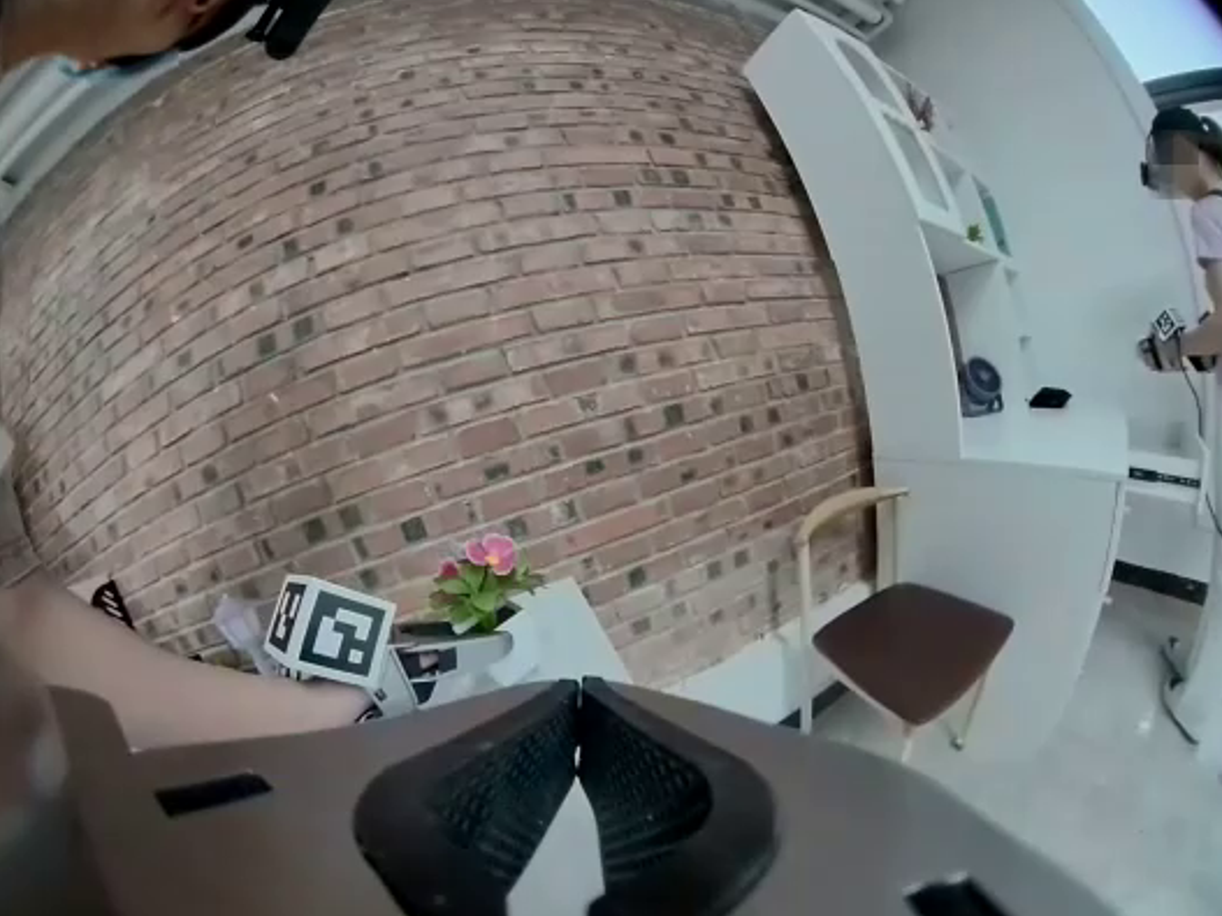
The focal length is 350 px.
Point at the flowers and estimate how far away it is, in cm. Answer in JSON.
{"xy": [478, 583], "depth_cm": 31.9}
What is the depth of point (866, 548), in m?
0.93
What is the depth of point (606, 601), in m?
0.71
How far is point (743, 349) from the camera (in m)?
0.71
